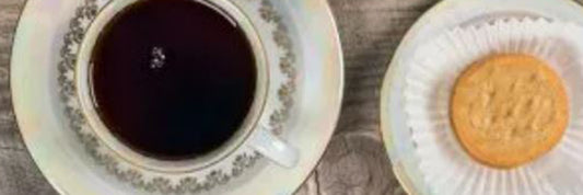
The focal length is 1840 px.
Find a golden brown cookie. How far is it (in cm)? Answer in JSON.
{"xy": [509, 110], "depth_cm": 86.0}
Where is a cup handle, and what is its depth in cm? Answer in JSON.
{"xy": [275, 148], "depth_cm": 83.0}
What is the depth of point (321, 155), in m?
0.850
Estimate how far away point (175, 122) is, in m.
0.858
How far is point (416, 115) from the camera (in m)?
0.861
